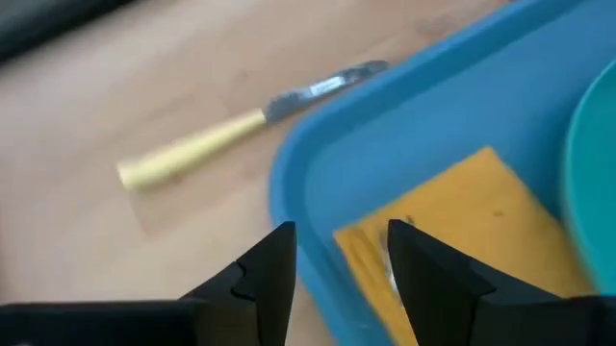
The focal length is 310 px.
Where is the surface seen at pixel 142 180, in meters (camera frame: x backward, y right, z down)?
(-0.217, -0.117, 0.003)

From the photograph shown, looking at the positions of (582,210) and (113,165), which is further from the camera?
(113,165)

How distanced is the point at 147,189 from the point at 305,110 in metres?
0.128

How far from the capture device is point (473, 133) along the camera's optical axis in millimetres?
217

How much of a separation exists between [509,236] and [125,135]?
27.6 cm

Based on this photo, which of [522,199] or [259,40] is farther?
[259,40]

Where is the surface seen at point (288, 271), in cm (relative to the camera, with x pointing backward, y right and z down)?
(-8.8, -0.6, 2.7)

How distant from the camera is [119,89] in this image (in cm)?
25.1

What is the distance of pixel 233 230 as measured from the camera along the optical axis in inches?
8.23

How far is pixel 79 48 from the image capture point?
26.6 centimetres

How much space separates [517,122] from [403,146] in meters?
0.083

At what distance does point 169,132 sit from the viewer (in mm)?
236

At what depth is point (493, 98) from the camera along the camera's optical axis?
225 mm

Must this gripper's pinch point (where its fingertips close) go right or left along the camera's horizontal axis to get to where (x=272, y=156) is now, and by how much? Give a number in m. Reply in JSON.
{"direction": "left", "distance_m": 0.037}

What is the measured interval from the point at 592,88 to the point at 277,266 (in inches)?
8.81

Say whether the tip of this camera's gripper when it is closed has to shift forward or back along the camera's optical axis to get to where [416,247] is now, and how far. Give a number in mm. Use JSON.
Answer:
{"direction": "back", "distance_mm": 27}

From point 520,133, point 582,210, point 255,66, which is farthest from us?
point 255,66

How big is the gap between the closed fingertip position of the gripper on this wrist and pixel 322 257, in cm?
8.5

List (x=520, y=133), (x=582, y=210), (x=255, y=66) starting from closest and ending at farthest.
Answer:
1. (x=582, y=210)
2. (x=520, y=133)
3. (x=255, y=66)

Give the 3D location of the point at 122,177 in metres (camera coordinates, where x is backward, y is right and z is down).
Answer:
(-0.214, -0.130, 0.001)

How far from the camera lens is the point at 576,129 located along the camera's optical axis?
7.09 inches

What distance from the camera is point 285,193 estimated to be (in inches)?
7.65

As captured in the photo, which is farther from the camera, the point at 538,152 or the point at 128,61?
the point at 128,61

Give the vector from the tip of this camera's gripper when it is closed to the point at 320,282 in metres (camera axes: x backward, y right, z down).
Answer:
(-0.063, -0.005, 0.040)

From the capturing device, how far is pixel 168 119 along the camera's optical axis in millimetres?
239

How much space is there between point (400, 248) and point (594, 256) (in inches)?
5.53
